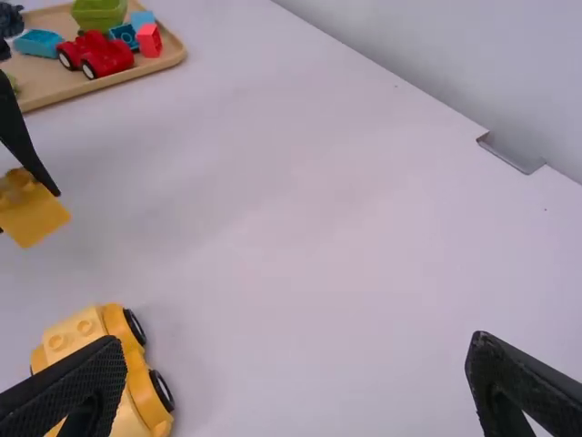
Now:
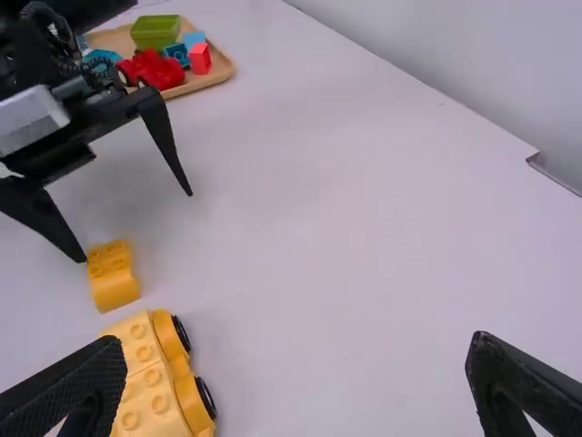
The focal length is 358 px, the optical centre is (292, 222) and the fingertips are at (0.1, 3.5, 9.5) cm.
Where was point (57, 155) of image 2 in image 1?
out of view
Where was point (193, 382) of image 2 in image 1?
[147, 376]
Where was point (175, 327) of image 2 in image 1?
[128, 321]
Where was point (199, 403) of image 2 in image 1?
[154, 397]
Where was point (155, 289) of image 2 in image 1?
[98, 282]
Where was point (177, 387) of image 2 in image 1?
[130, 381]
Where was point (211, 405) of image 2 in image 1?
[168, 398]
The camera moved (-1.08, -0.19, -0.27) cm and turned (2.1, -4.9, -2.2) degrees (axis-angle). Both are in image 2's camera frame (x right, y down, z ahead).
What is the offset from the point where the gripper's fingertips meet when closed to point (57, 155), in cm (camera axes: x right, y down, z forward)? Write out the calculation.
In image 1: out of view, so can't triangulate
Estimated depth ≈ 25.7 cm
Right of the camera ≈ -17.1 cm
Down from the camera ≈ -4.9 cm
Offset = (right, down, depth) − fingertips = (-17.1, -4.9, 25.7) − (0.1, 3.5, 9.5) = (-17.2, -8.4, 16.2) cm
Between the fingers? no
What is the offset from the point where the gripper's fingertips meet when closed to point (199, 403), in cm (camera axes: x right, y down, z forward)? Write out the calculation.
In image 1: (154, 397)
Lens distortion: small
Corrected for the turn = (154, 397) rotated by (-2.1, 4.9, 2.2) degrees = (179, 403)
Disparity in x = 179 − 199 = -20 px
Pixels from centre = 179 − 292 = -113 px
Depth = (focal length × move right − pixels from centre × move ahead) ÷ disparity = (358 × (-1.08) − (-113) × (-0.27)) ÷ (-20) = (-386.64 − 30.51) ÷ (-20) = -417.15 ÷ (-20) = 20.9 cm
Right of the camera ≈ -5.5 cm
Down from the camera ≈ 10.7 cm
Offset = (right, down, depth) − fingertips = (-5.5, 10.7, 20.9) − (0.1, 3.5, 9.5) = (-5.6, 7.2, 11.4) cm
Between the fingers? no
